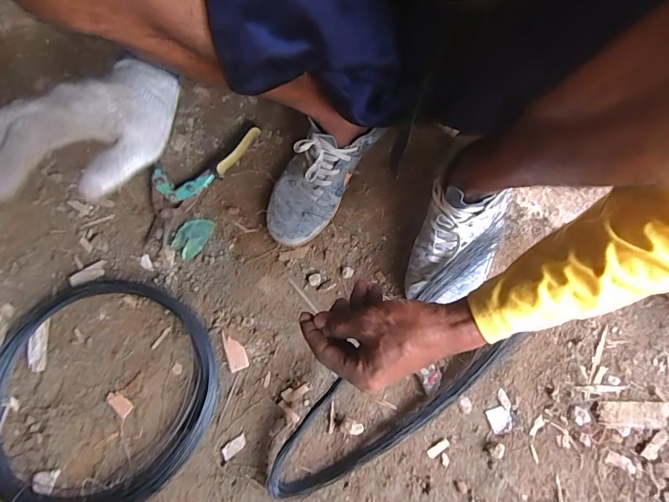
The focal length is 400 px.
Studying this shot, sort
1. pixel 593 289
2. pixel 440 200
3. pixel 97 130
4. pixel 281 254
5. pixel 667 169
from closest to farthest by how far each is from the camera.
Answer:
pixel 667 169 → pixel 593 289 → pixel 97 130 → pixel 440 200 → pixel 281 254

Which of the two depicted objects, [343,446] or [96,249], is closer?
[343,446]

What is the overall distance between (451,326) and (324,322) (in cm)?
12.6

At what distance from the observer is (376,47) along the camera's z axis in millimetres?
346

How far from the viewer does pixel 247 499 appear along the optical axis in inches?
20.26

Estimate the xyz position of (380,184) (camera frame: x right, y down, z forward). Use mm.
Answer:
(71, -103, 612)

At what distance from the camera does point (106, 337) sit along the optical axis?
0.59m

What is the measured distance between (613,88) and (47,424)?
0.71 m

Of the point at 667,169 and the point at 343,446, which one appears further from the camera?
the point at 343,446

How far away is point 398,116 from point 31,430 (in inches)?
24.86

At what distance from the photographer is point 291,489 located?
51.2 centimetres

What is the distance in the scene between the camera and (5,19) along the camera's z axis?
693mm

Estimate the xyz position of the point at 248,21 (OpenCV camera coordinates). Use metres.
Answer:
(-0.054, -0.145, 0.249)

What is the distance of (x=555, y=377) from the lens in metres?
0.55

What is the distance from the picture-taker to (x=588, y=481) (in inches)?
20.49

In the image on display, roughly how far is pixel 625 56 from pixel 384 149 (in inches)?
17.71

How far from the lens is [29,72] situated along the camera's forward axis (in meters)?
0.71

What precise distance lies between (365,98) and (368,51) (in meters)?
0.07

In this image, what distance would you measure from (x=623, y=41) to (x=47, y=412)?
0.72 m

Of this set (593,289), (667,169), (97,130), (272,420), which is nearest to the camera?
(667,169)

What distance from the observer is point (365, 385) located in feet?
1.11

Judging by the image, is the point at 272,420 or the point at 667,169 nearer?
the point at 667,169

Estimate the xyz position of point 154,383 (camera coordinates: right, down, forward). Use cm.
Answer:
(-24.8, 18.3, 56.6)
